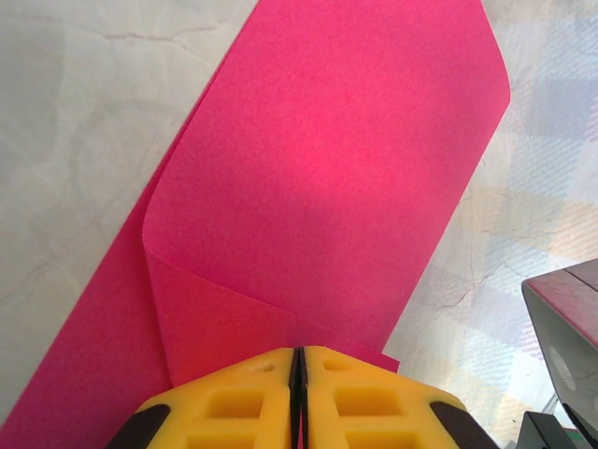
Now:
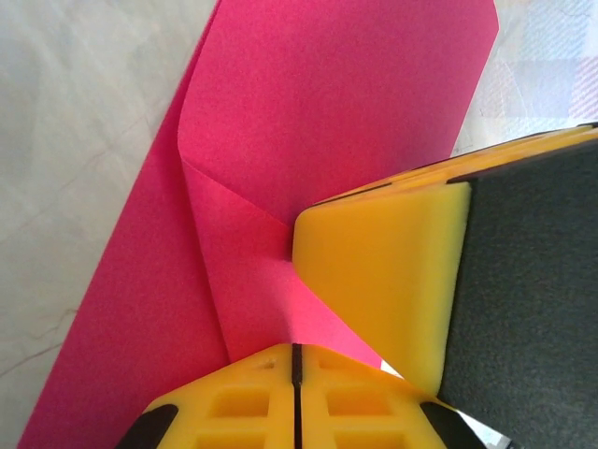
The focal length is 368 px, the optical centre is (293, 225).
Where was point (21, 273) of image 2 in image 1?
out of view
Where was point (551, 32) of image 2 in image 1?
[566, 73]
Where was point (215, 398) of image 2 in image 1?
on the gripper
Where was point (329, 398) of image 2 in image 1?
on the gripper
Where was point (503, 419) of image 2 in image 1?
moved
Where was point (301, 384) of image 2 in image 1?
on the gripper
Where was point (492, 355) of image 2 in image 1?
out of view
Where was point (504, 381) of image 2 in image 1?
out of view
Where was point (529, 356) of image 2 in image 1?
out of view
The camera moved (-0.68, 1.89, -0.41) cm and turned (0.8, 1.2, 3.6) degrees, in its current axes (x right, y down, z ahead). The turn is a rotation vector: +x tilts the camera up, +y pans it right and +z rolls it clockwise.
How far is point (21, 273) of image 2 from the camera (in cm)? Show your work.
In image 1: out of view, so can't triangulate
Estimated depth ~ 5.0 cm
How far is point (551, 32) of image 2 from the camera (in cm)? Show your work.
In image 1: (566, 73)
Lens distortion: small
Corrected for the turn = (566, 73) rotated by (-0.8, -1.2, -3.6) degrees = (543, 65)
Shift in y = 65 - 32 = 33 px
Pixels from centre = 65 - 225 = -160 px
Depth = (focal length * move down - pixels from centre * move ahead) / shift = (368 * 1.89 - (-160) * (-0.41)) / 33 = (695.52 - 65.6) / 33 = 629.92 / 33 = 19.1 cm
